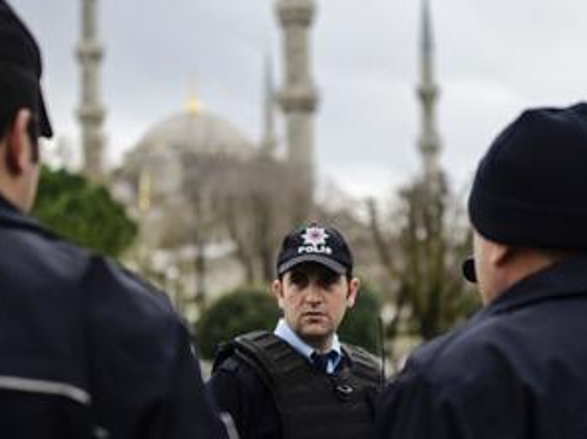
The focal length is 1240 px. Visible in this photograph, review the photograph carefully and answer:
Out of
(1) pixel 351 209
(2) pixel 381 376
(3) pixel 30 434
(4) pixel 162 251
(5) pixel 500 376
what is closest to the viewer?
(3) pixel 30 434

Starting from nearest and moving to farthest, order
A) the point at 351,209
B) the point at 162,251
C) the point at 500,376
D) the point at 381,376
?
the point at 500,376
the point at 381,376
the point at 351,209
the point at 162,251

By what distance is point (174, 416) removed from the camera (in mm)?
1884

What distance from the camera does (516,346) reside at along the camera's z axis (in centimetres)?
224

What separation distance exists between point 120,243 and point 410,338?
10977 millimetres

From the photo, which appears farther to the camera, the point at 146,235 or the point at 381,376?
the point at 146,235

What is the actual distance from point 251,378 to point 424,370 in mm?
2292

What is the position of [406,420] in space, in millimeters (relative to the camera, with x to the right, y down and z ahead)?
(200, 355, 2197)

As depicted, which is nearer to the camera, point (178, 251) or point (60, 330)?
point (60, 330)

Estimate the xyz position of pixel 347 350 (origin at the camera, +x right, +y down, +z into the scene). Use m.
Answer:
(0.21, 0.51, 4.87)

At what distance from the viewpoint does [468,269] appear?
10.2 ft

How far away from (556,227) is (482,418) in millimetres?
465

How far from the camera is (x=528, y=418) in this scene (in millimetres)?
2191

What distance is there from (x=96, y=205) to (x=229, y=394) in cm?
3667

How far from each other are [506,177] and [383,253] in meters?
27.9

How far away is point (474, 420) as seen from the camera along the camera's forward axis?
7.03 feet

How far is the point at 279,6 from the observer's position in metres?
62.4

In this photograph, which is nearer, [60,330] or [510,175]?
[60,330]

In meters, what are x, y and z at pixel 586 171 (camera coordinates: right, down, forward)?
(0.57, -0.09, 2.44)

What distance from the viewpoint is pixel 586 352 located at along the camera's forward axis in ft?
7.48

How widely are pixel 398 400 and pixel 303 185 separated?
166ft

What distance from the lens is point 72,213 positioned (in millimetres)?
39480

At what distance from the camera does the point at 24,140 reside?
2070 millimetres
